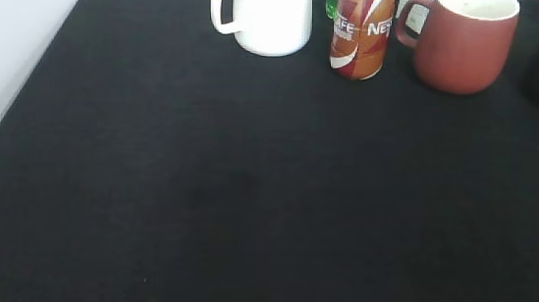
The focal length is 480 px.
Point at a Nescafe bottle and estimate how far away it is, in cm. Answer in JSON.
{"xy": [360, 36], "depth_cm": 47.1}
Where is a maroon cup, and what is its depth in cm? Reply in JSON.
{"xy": [465, 42], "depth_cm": 45.5}
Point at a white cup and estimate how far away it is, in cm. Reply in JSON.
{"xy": [272, 21], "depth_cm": 49.7}
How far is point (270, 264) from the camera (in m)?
0.332
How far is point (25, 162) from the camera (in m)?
0.399
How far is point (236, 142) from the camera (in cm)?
42.1
